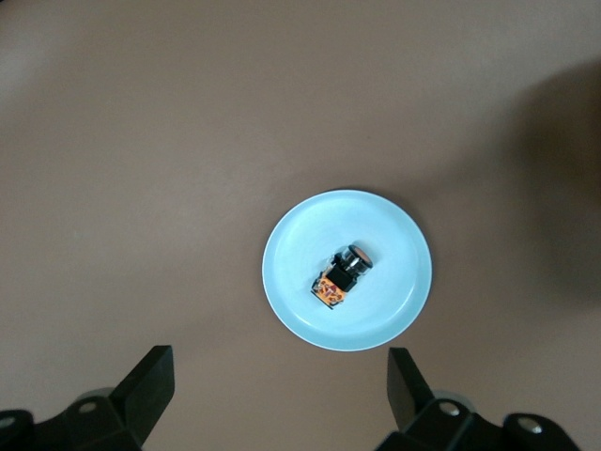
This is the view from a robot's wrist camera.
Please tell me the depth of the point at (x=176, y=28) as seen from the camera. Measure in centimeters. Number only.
38.1
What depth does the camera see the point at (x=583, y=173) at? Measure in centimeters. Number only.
37.2
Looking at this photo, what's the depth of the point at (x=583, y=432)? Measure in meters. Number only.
0.431
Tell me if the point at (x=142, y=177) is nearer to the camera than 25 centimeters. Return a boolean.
False
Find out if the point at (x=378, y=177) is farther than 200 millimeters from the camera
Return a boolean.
True
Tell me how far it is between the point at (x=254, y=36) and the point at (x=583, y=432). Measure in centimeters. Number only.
58.7
